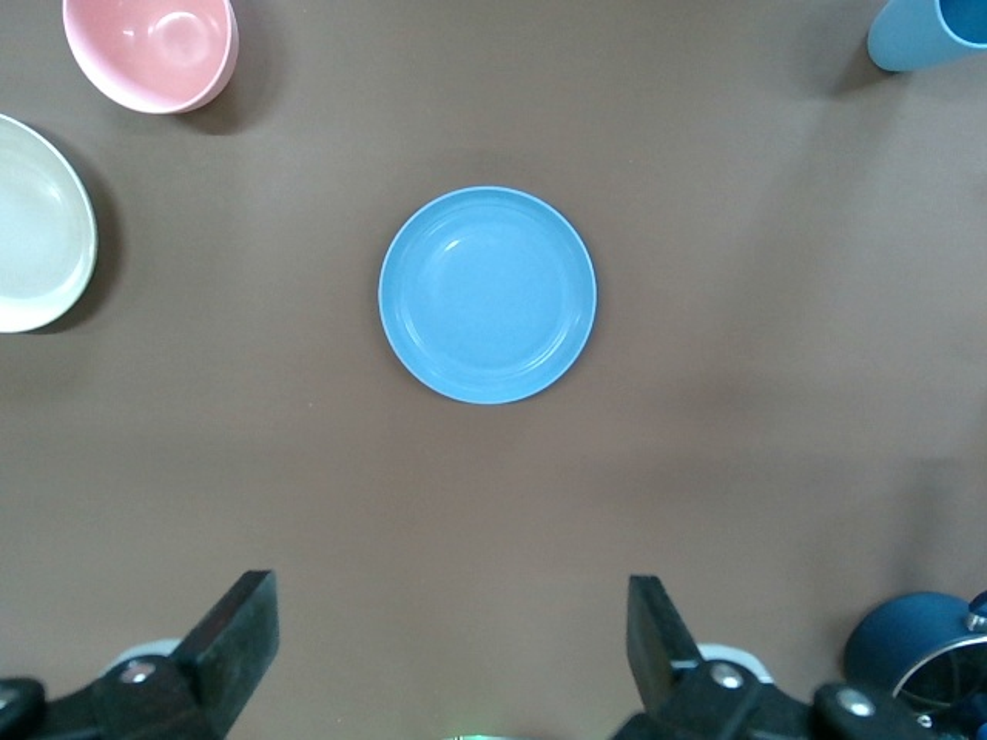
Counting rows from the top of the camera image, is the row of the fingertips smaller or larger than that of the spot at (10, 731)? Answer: The row number is smaller for the fingertips.
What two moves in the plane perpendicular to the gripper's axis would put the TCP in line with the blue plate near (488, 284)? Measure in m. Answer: It's 0.006 meters to the right and 0.096 meters up.
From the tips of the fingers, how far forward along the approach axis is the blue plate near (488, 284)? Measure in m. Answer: It's 0.414 meters.
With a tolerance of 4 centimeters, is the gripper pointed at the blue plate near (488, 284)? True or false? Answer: False
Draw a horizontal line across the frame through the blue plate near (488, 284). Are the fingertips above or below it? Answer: The fingertips appear below the blue plate near (488, 284) in the frame.
